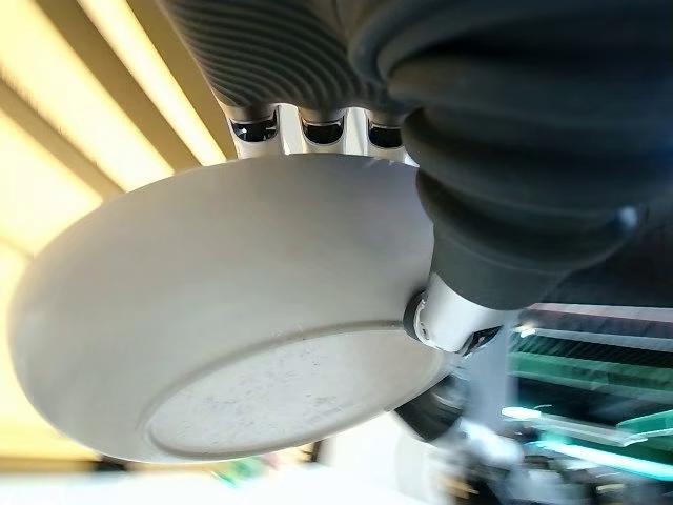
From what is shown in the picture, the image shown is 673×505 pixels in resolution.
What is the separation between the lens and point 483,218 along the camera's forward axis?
0.235ft

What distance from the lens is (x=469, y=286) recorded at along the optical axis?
0.094 metres

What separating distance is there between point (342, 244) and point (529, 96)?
7.0cm

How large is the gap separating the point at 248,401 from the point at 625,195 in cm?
16.5

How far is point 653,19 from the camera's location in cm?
4.1

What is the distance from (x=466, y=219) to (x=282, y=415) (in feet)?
0.562

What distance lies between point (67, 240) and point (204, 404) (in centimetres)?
8.6

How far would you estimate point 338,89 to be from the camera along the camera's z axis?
9.5 cm

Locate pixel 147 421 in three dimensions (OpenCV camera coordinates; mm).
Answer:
(-82, 63, 139)

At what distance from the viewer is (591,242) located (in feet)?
0.228

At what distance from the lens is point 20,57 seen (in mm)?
397

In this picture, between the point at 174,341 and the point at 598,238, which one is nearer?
the point at 598,238

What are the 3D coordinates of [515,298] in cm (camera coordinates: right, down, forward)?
(4.8, 0.8, 9.3)

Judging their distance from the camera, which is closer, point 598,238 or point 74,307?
point 598,238

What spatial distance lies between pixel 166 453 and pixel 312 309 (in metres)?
0.132

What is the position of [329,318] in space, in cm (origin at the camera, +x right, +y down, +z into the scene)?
(-0.5, 1.7, 11.6)

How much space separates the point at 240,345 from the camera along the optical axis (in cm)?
11.3

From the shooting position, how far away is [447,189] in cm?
7.4

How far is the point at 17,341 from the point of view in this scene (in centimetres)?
11.8

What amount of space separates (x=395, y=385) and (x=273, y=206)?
155 mm
